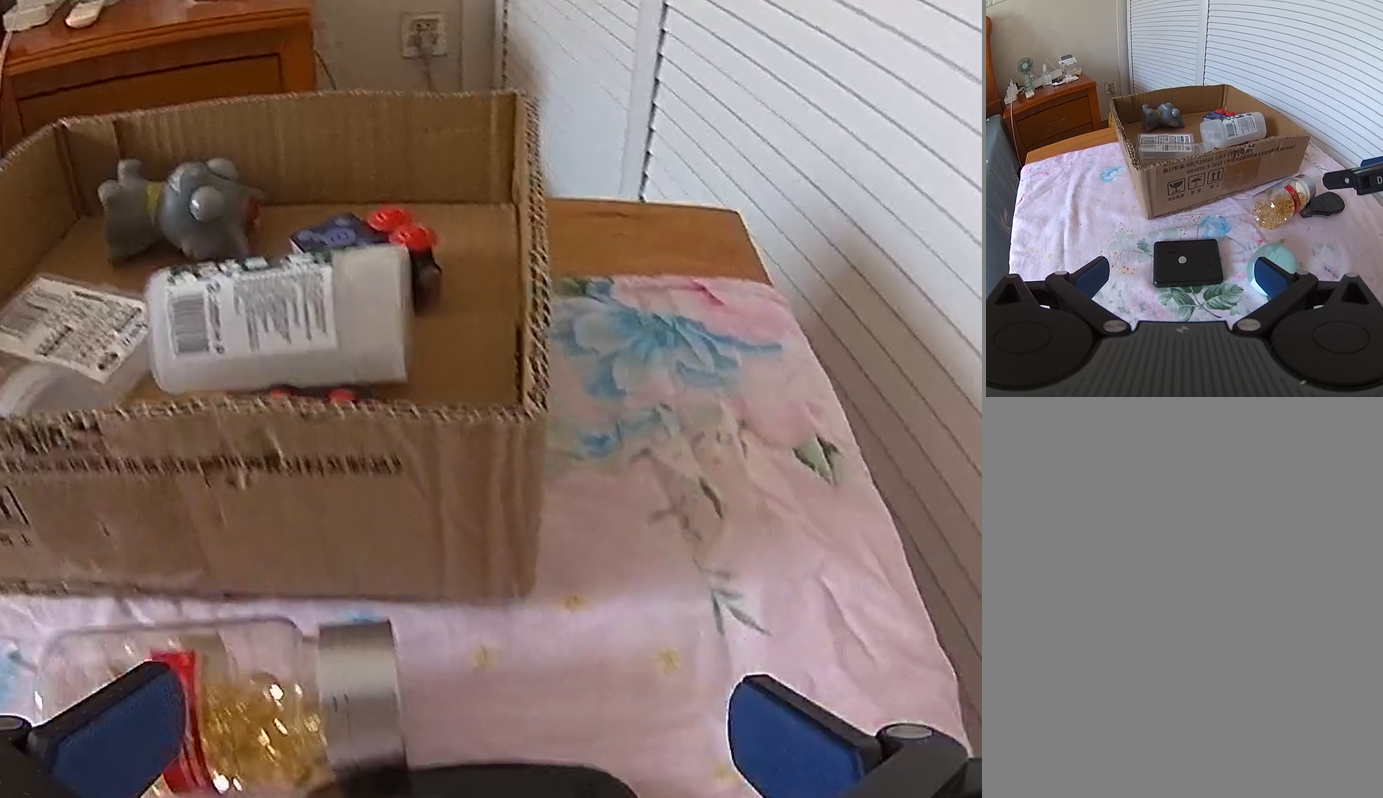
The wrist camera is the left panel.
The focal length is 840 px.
<question>Which is the more distant of the box seen at (217, 497) and the swab bottle seen at (286, 332)?</question>
<answer>The swab bottle.</answer>
<question>Which is the more distant of the point at (353, 302) and the point at (526, 778)?</question>
<answer>The point at (353, 302).</answer>
<question>Which is the more distant of the point at (280, 413) and the point at (693, 575)?</question>
<answer>The point at (693, 575).</answer>
<question>Which is the more distant of the point at (267, 495) and the point at (582, 464)?</question>
<answer>The point at (582, 464).</answer>
<question>Does the gap between the lens and the point at (456, 564) exceed 0.6 m? Reply YES or NO.</question>
<answer>NO.</answer>
